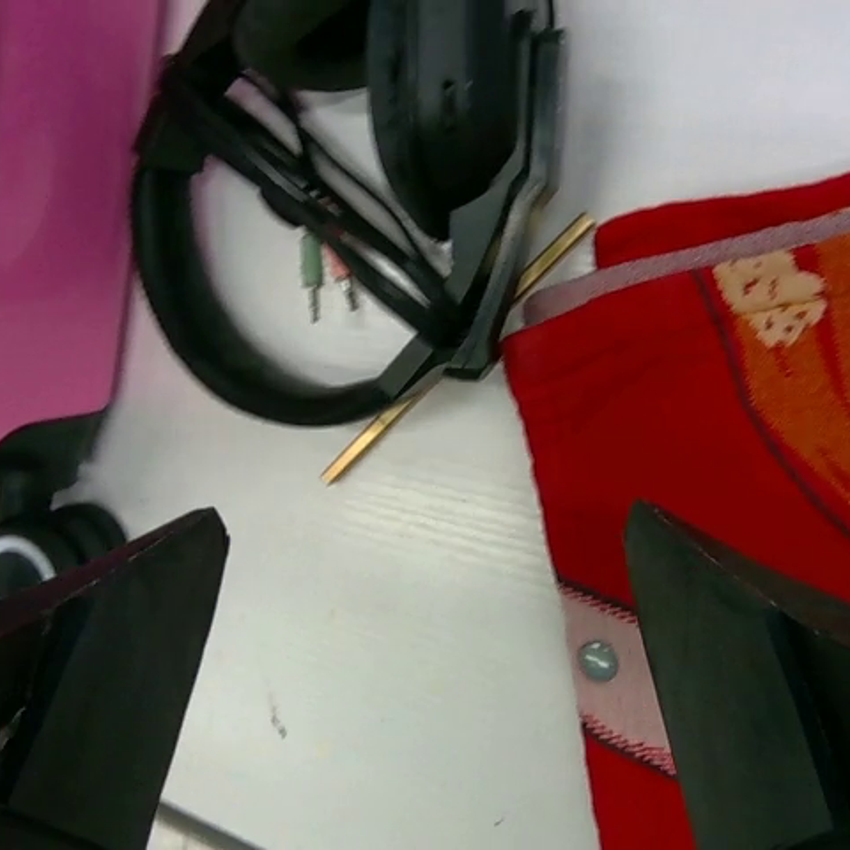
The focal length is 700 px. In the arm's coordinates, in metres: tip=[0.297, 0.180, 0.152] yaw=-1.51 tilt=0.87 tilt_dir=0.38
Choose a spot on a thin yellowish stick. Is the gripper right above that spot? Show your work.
Thin yellowish stick: pixel (374, 436)
Spot straight below the gripper: (542, 464)
Offset right in the picture ≈ -0.077 m
Offset up in the picture ≈ 0.009 m
Picture right, in the arm's axes = (cos(yaw), sin(yaw)) = (cos(-1.51), sin(-1.51)) = (0.061, -0.998)
Picture up, in the arm's axes = (-sin(yaw), cos(yaw)) = (0.998, 0.061)
Move = offset right × picture right + offset up × picture up = -0.077 × (0.061, -0.998) + 0.009 × (0.998, 0.061) = (0.004, 0.077) m
New position = tip + move = (0.297, 0.180) + (0.004, 0.077) = (0.301, 0.257) m
Length of the move = √(0.004² + 0.077²) = 0.077 m
Lined up (within 0.02 m)? 0.077 ≥ 0.02, so no
